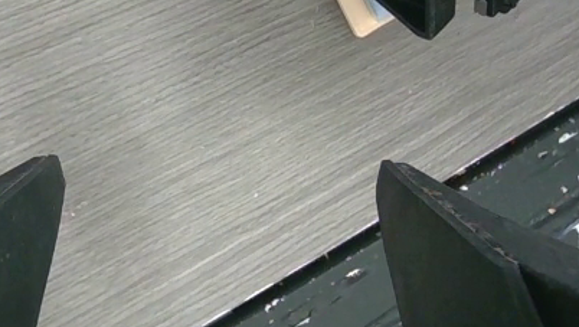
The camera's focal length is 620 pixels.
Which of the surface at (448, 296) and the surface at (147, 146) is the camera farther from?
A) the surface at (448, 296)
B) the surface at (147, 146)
B
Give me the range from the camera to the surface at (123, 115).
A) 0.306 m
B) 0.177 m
A
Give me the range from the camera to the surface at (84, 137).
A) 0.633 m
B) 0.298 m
B
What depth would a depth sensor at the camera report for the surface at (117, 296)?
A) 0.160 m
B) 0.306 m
B
